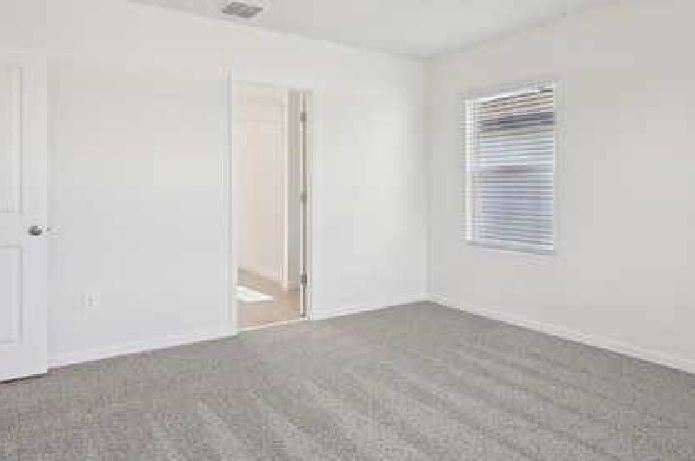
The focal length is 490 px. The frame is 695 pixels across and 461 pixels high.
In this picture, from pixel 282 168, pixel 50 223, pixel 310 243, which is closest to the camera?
pixel 50 223

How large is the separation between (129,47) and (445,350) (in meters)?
3.09

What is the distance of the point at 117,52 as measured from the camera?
3187 mm

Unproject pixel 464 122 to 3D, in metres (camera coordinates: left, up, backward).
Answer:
(-1.08, 1.02, -4.61)

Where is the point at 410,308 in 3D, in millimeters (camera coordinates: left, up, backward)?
(-584, -721, -4821)

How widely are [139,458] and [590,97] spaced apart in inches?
144

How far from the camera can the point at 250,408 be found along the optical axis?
8.79ft

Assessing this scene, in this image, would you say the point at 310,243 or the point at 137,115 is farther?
the point at 310,243

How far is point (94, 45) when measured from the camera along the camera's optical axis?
3.10 meters

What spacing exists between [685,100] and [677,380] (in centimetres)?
172

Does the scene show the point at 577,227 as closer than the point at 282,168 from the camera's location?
Yes

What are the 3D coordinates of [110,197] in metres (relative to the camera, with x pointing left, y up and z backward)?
(1.62, 0.23, -3.26)

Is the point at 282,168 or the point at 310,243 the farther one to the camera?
the point at 282,168

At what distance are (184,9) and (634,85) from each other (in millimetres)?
3200

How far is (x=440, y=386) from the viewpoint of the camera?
3020 mm

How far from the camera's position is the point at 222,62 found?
3656 millimetres

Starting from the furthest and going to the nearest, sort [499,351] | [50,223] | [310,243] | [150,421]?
1. [310,243]
2. [499,351]
3. [50,223]
4. [150,421]

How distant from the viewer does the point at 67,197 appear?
10.2ft

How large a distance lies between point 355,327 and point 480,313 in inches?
46.9

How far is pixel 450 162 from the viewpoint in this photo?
15.7 ft

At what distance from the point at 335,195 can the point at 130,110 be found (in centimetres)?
191

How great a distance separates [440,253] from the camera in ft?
16.4

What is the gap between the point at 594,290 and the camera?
380 cm
